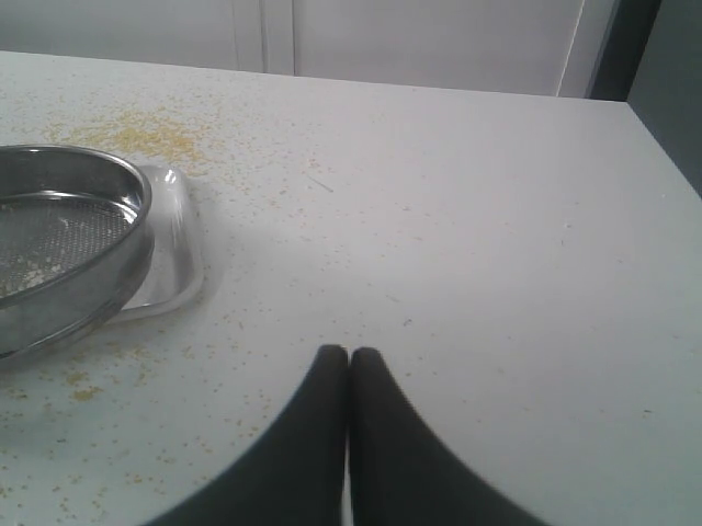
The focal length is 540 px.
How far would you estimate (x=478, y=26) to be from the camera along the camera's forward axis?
94.8cm

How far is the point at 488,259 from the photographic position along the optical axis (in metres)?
0.415

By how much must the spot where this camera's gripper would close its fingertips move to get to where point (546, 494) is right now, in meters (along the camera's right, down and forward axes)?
(0.097, 0.093, 0.148)

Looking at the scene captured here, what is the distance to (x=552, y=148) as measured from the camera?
56.7cm

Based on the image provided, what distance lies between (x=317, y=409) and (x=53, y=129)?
57.3cm

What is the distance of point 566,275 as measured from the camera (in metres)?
0.403

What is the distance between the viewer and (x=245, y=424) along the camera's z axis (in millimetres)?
294

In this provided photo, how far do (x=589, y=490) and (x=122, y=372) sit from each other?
10.26 inches

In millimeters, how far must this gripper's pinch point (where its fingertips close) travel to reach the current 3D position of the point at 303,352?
220

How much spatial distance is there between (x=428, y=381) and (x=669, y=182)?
1.156ft

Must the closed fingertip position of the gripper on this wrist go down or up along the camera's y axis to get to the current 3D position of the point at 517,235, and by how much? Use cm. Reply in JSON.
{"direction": "up", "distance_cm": 3.6}

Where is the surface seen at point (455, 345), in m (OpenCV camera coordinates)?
(0.067, 0.067, 0.343)

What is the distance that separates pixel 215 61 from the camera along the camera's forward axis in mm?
1031

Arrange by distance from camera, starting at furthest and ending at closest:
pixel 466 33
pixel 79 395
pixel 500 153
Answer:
pixel 466 33 > pixel 500 153 > pixel 79 395

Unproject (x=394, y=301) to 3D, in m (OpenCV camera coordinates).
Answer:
(0.031, 0.043, 0.374)

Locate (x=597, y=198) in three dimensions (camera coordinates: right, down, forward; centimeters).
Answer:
(22.3, -3.7, 49.0)

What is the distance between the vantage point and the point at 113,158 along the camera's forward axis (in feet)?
1.285

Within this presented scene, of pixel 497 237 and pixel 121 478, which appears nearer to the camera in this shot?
pixel 121 478

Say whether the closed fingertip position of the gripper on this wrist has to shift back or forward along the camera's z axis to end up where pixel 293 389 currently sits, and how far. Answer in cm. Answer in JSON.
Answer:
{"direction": "forward", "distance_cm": 19.2}

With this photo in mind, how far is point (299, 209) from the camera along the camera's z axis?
0.460 metres

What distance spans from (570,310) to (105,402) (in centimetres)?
29.8

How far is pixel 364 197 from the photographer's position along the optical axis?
477mm

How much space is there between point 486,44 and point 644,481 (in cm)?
83.9

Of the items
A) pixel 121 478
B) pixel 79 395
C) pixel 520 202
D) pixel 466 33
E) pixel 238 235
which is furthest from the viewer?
pixel 466 33

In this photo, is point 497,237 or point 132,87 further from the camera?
point 132,87

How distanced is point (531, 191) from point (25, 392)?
16.47 inches
